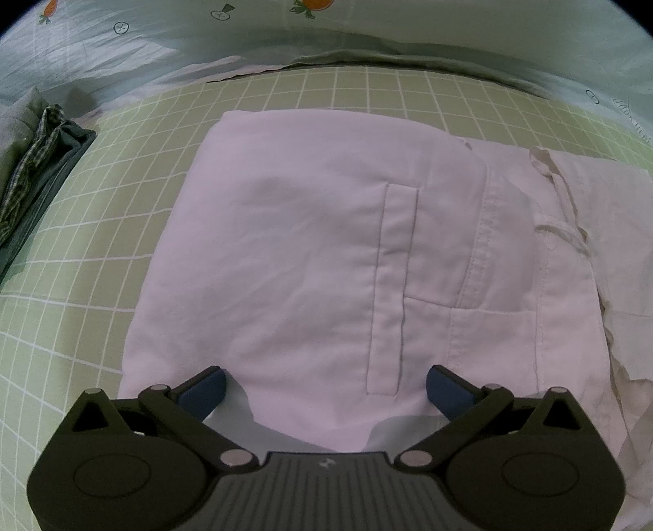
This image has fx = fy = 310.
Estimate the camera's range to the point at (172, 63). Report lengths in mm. About 324 millimetres from the camera.
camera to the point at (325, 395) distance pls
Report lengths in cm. Estimated at 12.5 centimetres.
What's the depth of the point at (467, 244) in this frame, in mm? Around 135 millimetres.
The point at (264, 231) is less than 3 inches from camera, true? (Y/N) N
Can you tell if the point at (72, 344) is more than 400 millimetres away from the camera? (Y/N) N
